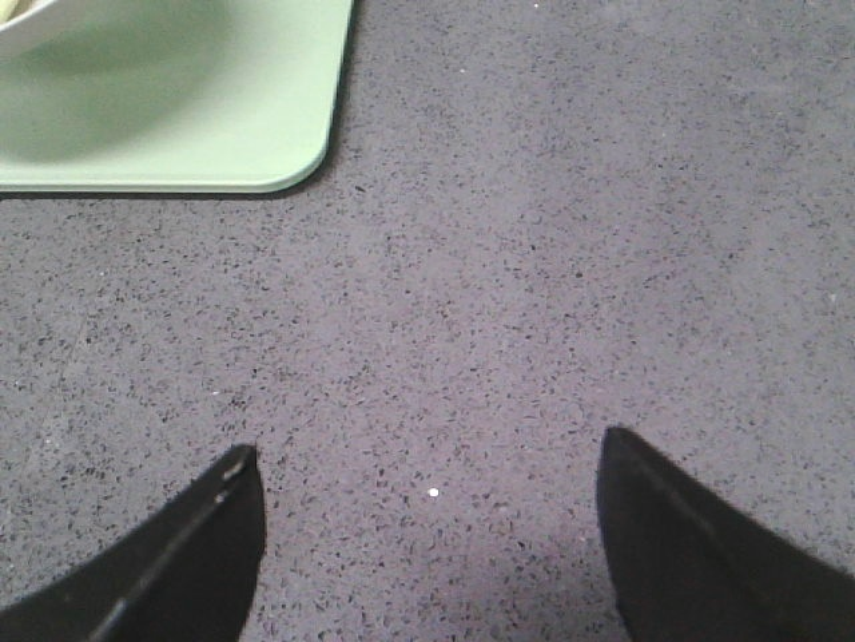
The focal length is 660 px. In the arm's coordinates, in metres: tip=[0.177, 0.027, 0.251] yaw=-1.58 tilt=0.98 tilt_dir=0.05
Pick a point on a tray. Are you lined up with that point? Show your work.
Tray: pixel (162, 94)
Going straight down, the gripper lands at: (476, 631)
Gap right in the picture: about -0.174 m
Gap up in the picture: about 0.297 m
Picture right, in the arm's axes = (cos(yaw), sin(yaw)) = (cos(-1.58), sin(-1.58)) = (-0.009, -1.000)
Picture up, in the arm's axes = (-sin(yaw), cos(yaw)) = (1.000, -0.009)
Move = gap right * picture right + gap up * picture up = -0.174 * (-0.009, -1.000) + 0.297 * (1.000, -0.009) = (0.299, 0.171) m
Target = tip + move = (0.177, 0.027) + (0.299, 0.171) = (0.476, 0.198) m
Length of the move = sqrt(0.299^2 + 0.171^2) = 0.344 m
Lined up (within 0.02 m)? 0.344 >= 0.02, so no
